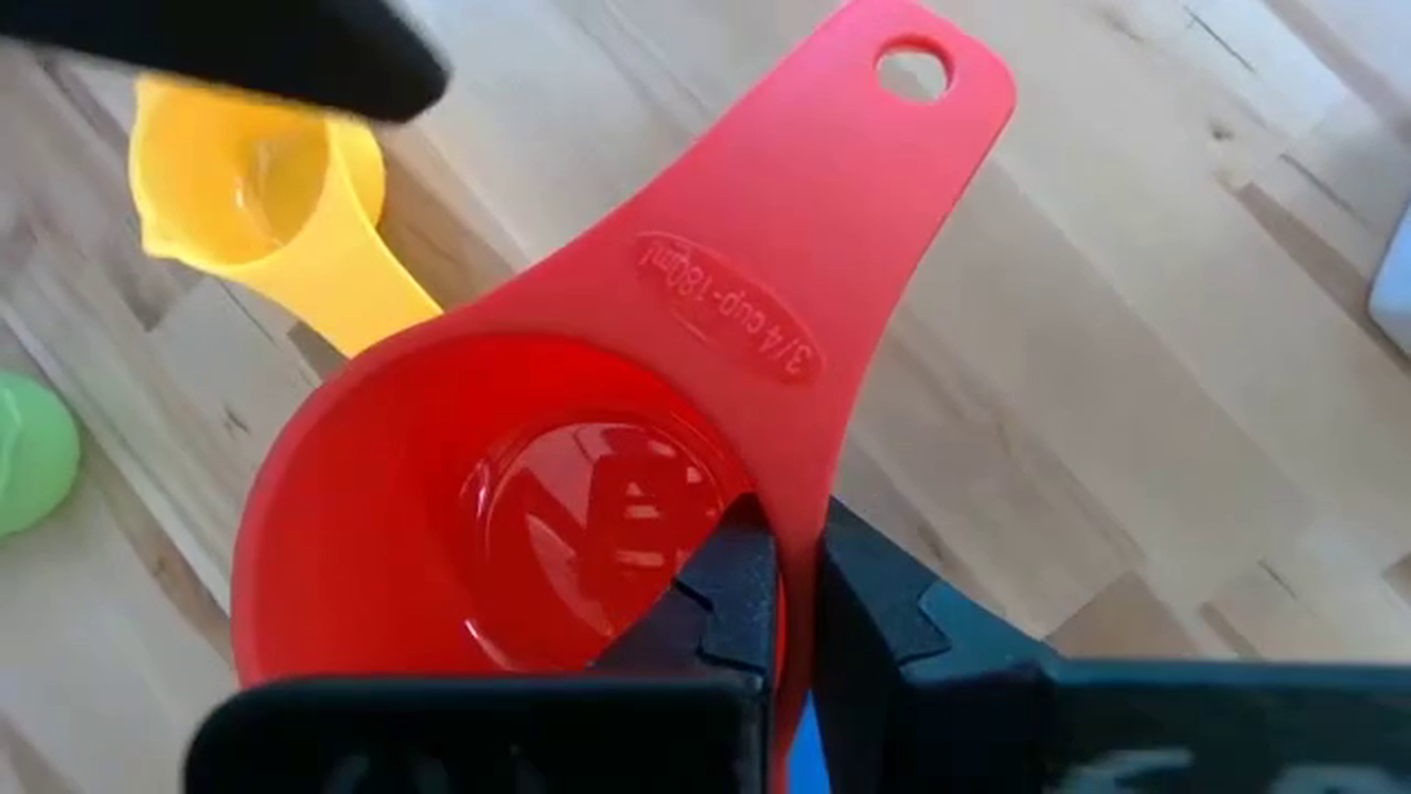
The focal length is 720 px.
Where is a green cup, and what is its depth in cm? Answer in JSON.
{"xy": [36, 420], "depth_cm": 25.1}
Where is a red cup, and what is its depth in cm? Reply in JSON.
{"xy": [508, 473], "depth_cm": 13.0}
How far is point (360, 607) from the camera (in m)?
0.11
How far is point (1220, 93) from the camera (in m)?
0.22
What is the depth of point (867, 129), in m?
0.09
